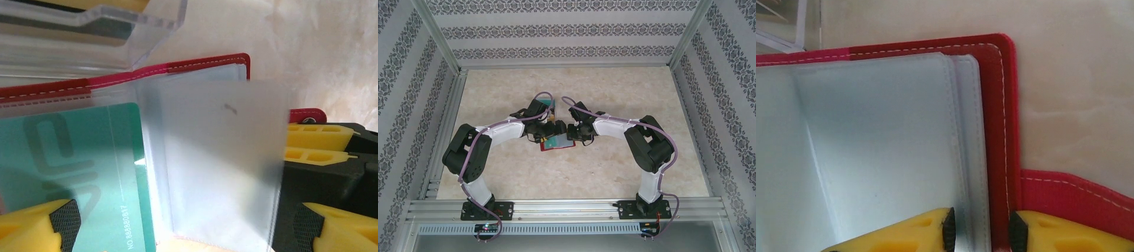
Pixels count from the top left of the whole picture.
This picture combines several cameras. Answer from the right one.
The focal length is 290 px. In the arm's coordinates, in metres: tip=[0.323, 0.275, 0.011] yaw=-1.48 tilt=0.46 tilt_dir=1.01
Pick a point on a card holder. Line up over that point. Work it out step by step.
Card holder: pixel (1007, 118)
Spot straight below the gripper: (986, 221)
Offset right in the image ≈ 0.006 m
Offset up in the image ≈ 0.035 m
Image right, in the arm's axes = (cos(yaw), sin(yaw)) = (cos(-1.48), sin(-1.48)) = (0.091, -0.996)
Image up, in the arm's axes = (-sin(yaw), cos(yaw)) = (0.996, 0.091)
Move = offset right × image right + offset up × image up = 0.006 × (0.091, -0.996) + 0.035 × (0.996, 0.091) = (0.035, -0.003) m
New position = tip + move = (0.323, 0.275) + (0.035, -0.003) = (0.358, 0.272) m
Distance to move = √(0.035² + (-0.003)²) = 0.035 m
Lined up already (within 0.02 m)? 0.035 ≥ 0.02, so no
